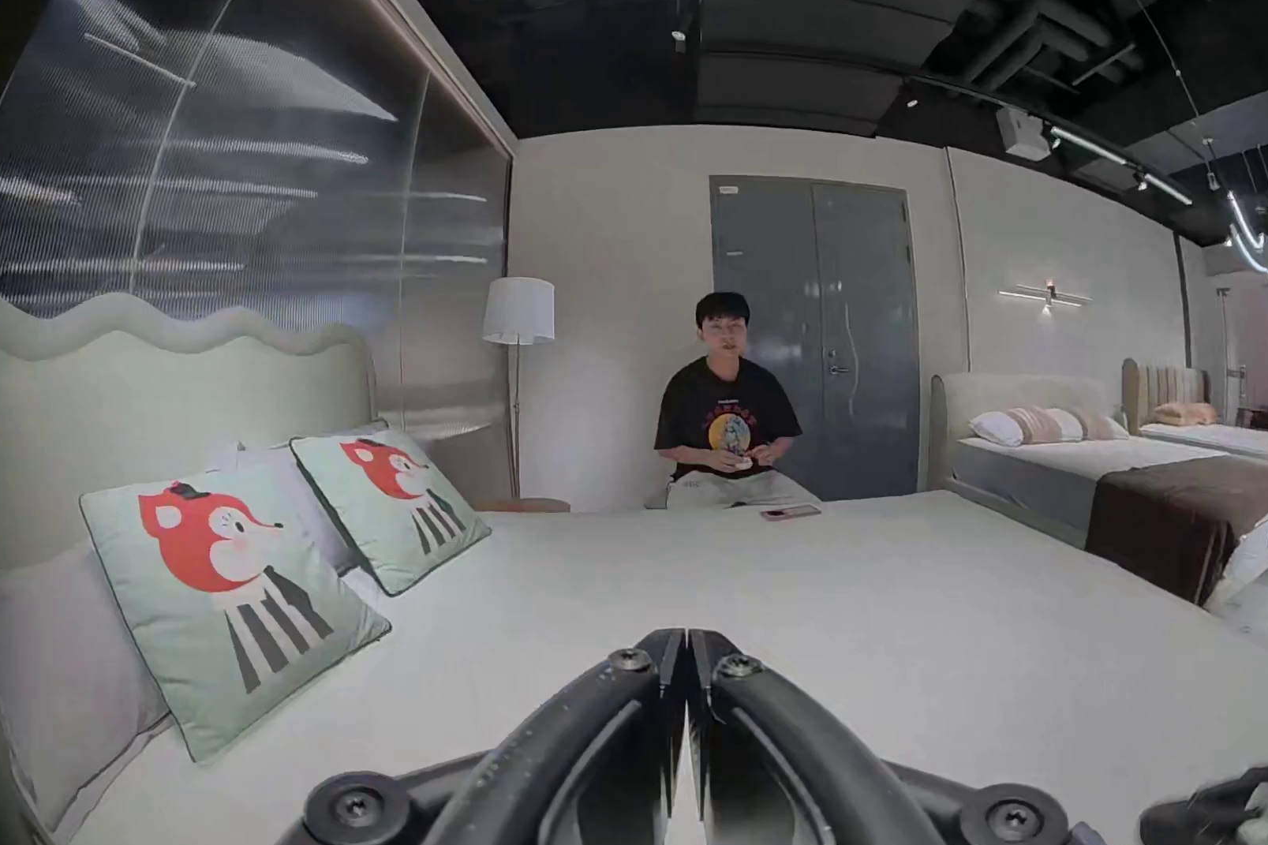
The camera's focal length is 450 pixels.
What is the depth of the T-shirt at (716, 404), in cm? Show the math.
True size ~ 50.5 cm
Opposite edges: (662, 401), (792, 409)
Size in the image = sqrt((792 - 662)**2 + (409 - 401)**2) = 130 px
Depth = focal length * true size / size in the image = 450 * 50.5 / 130 = 174.8 cm
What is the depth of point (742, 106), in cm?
245.0
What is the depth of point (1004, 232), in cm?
277.3
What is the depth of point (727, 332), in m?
1.62
